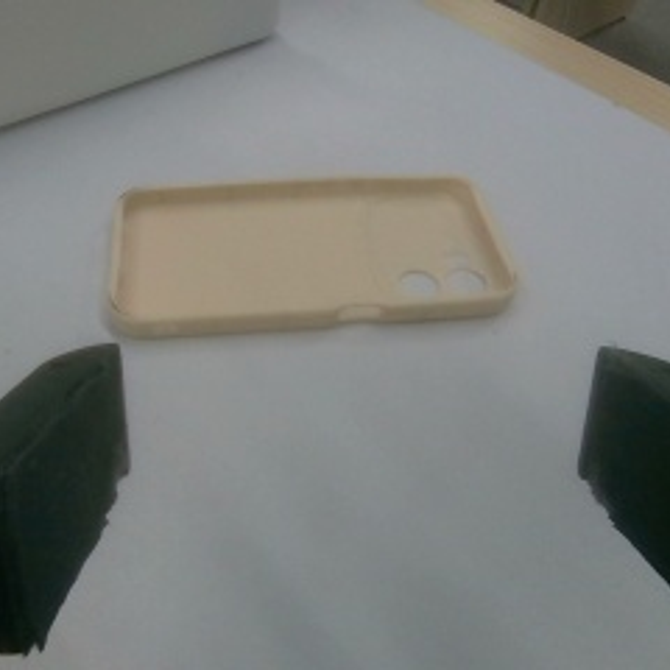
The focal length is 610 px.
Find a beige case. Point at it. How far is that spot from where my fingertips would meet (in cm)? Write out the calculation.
Where the fingertips would meet: at (348, 370), depth: about 11.2 cm
Beige case: at (283, 255), depth: about 26.7 cm
Forward = object depth - fingertip depth = 26.7 - 11.2 = 15.5 cm
Right of the fingertips: about -1.6 cm
Down from the fingertips: about -4.1 cm
Total distance = sqrt(forward^2 + right^2 + down^2) = sqrt(15.5^2 + (-1.6)^2 + (-4.1)^2) = 16.1 cm
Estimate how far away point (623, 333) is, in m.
0.25
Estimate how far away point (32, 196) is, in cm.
28.2
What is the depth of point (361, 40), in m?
0.39
